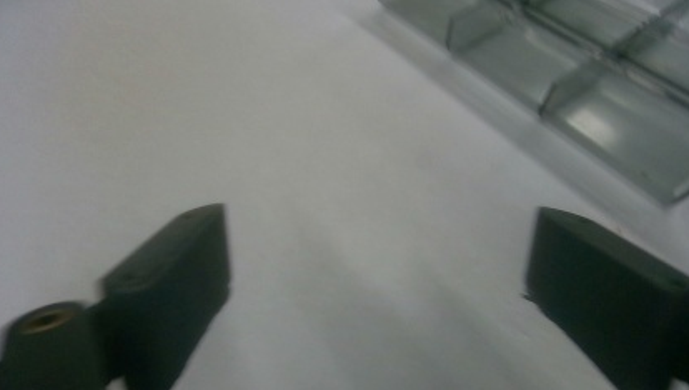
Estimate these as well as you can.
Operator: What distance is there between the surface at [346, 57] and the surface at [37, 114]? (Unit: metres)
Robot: Roughly 0.190 metres.
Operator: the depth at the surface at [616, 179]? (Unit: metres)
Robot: I'd estimate 0.177 metres.
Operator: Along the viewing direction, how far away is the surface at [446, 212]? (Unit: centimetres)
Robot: About 17.3 centimetres.
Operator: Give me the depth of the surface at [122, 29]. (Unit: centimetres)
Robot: 24.4 centimetres or so.
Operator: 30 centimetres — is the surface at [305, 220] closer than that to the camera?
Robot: Yes.
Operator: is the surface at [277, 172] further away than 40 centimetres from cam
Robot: No.
